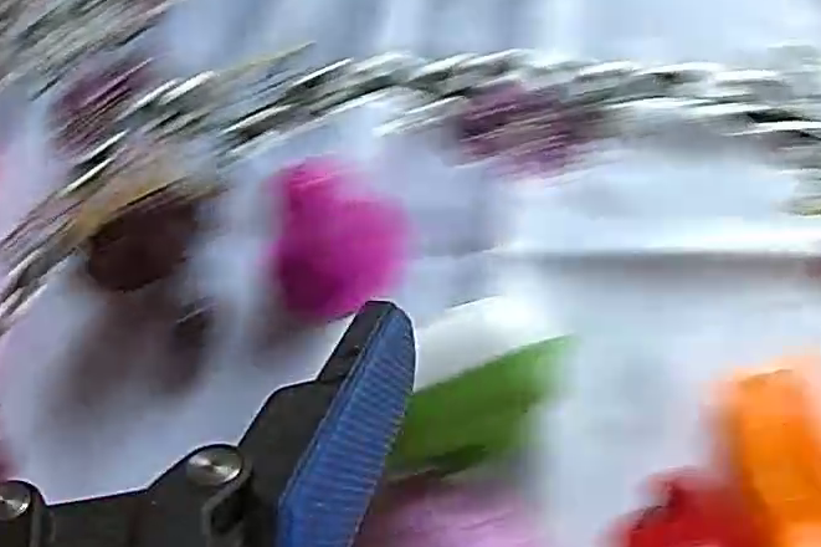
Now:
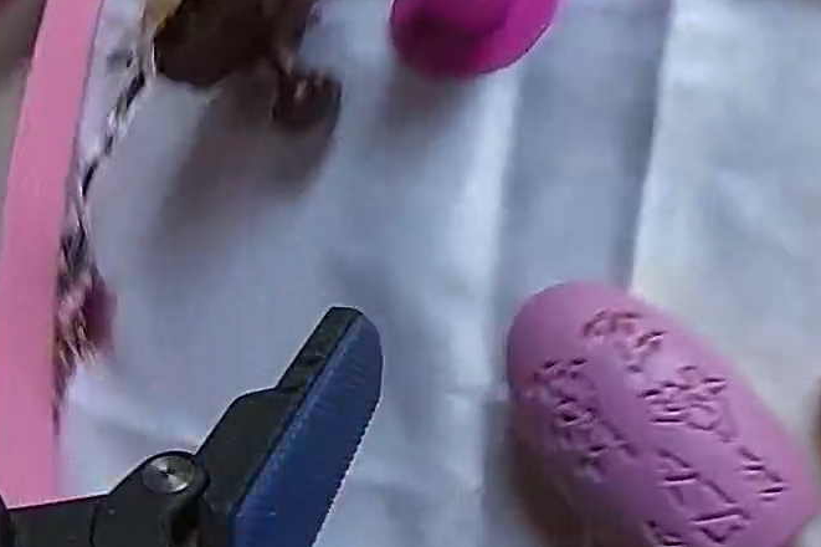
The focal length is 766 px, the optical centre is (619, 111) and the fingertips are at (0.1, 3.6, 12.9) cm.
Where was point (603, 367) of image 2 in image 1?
[449, 536]
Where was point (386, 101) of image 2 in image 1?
[256, 332]
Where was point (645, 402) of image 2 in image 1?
out of view
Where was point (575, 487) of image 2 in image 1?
out of view
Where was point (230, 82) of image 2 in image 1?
[119, 293]
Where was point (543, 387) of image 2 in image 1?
out of view
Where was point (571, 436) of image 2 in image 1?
out of view
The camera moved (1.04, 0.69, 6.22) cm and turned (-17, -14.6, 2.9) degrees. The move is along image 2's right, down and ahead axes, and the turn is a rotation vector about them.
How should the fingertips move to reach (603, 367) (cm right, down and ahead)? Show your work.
In image 1: (449, 536)
Lens distortion: too large to triangulate
Depth ≈ 14.2 cm
Right of the camera ≈ -0.3 cm
Down from the camera ≈ 4.9 cm
Offset = (right, down, depth) - fingertips = (-0.3, 4.9, 14.2) - (0.1, 3.6, 12.9) = (-0.4, 1.3, 1.3) cm
Would the fingertips close on that exact spot? maybe
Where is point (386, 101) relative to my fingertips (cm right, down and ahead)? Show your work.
In image 1: (256, 332)
Lens distortion: too large to triangulate
Depth ≈ 22.1 cm
Right of the camera ≈ -6.9 cm
Down from the camera ≈ -0.3 cm
Offset = (right, down, depth) - fingertips = (-6.9, -0.3, 22.1) - (0.1, 3.6, 12.9) = (-7.0, -3.9, 9.2) cm
Would the fingertips close on that exact spot? no
